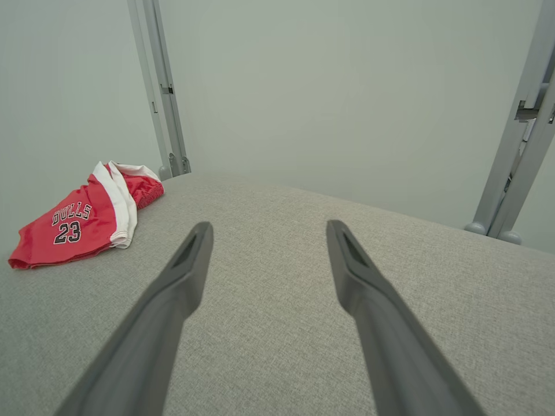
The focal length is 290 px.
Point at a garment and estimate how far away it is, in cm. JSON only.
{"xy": [88, 225], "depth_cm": 40.5}
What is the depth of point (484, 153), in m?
0.562
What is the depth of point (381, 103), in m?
0.639
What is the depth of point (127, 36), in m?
0.813
